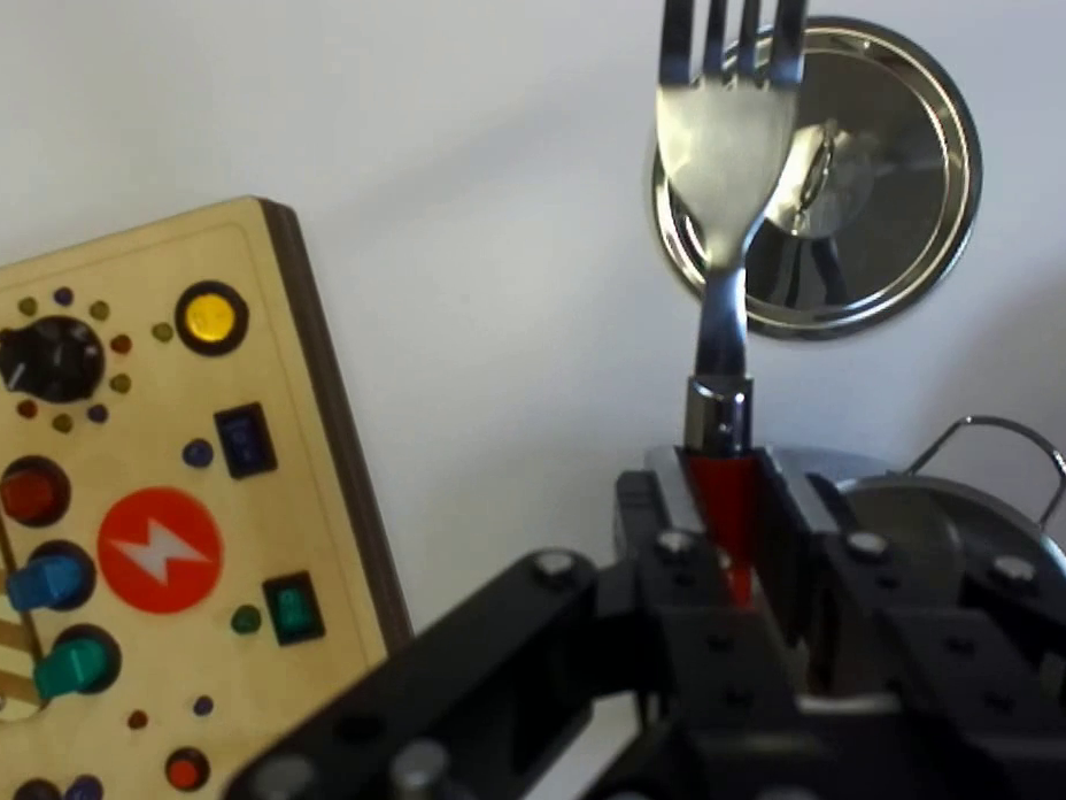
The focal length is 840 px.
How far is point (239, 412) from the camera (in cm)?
26.3
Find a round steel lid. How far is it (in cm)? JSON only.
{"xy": [870, 210], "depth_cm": 26.3}
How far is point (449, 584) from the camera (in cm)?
29.0
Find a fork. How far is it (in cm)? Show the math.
Position in the image: (727, 110)
Edge pixels: (700, 454), (731, 67)
Apparent size = sqrt((731 - 700)**2 + (454 - 67)**2) = 388 px
Actual size ~ 7.4 cm
Depth = focal length * actual size / apparent size = 840 * 7.4 / 388 = 16.0 cm
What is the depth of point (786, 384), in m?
0.27
